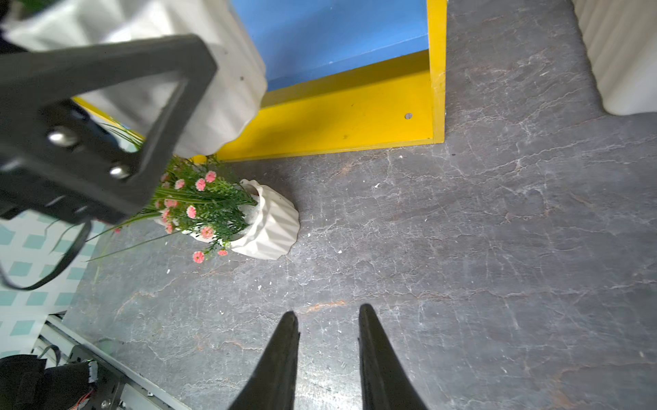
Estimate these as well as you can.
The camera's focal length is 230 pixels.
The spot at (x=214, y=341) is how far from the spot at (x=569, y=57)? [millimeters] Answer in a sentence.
The Euclidean distance from the spot at (x=569, y=57) to the spot at (x=214, y=341) measures 559 mm.
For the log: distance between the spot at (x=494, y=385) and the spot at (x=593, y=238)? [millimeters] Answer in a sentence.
Measured in 3D, the distance from the spot at (x=494, y=385) to the spot at (x=593, y=238) is 147 mm.
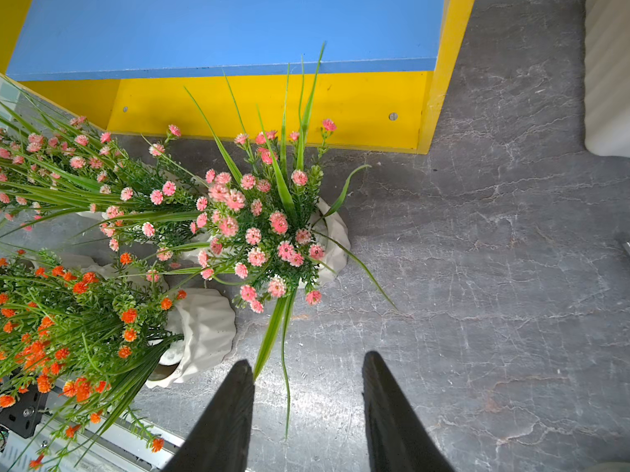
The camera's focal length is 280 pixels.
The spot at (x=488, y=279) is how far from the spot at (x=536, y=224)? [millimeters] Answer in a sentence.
The Euclidean distance from the spot at (x=536, y=224) to the spot at (x=488, y=279) measures 68 mm.
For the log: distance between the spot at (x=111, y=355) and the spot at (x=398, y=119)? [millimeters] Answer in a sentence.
Measured in 3D, the distance from the spot at (x=111, y=355) to the spot at (x=398, y=119) is 348 mm.
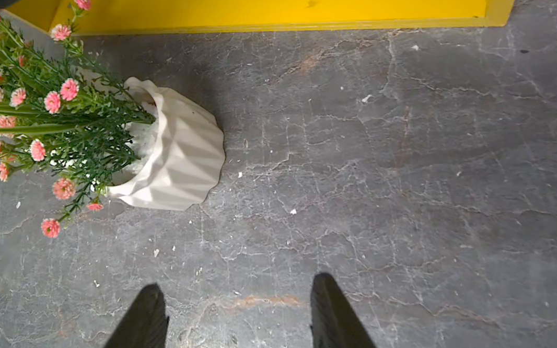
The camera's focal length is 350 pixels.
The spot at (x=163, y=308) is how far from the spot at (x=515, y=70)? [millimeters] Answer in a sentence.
The Euclidean distance from the spot at (x=515, y=70) to the spot at (x=163, y=308) measures 246 mm.
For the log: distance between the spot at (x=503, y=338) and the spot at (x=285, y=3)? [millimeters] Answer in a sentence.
Measured in 3D, the distance from the spot at (x=503, y=338) to the spot at (x=285, y=3) is 253 mm.
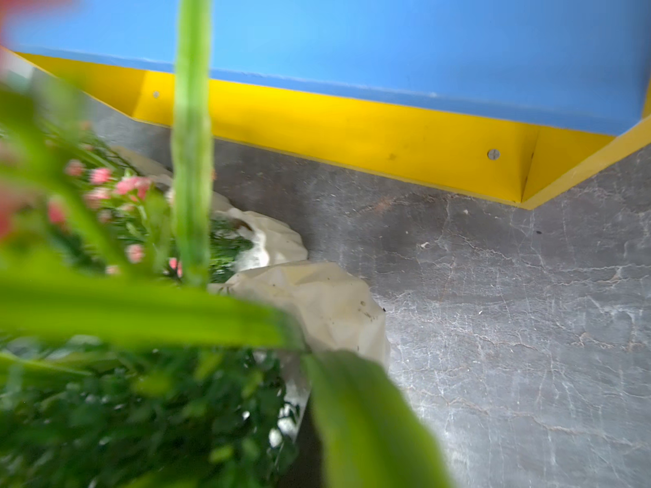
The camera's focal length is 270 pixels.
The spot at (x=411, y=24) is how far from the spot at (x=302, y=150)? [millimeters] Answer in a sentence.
The Euclidean distance from the spot at (x=302, y=150) to the spot at (x=411, y=24) measures 179 mm.
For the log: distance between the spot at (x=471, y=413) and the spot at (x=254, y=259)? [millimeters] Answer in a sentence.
Measured in 3D, the distance from the spot at (x=471, y=413) to the spot at (x=254, y=259) is 224 mm.
